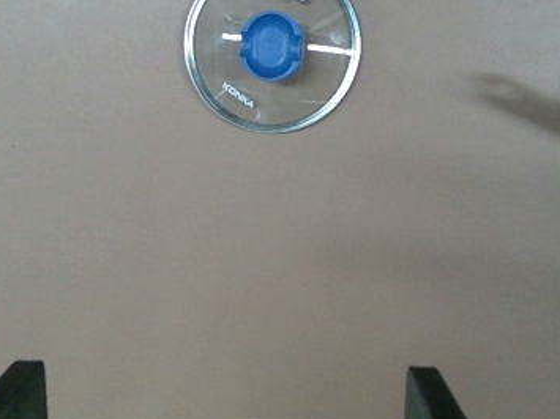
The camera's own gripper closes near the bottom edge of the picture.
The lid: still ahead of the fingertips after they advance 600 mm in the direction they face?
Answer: no
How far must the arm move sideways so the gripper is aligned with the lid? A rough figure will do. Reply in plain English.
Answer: Just about 17 mm right.
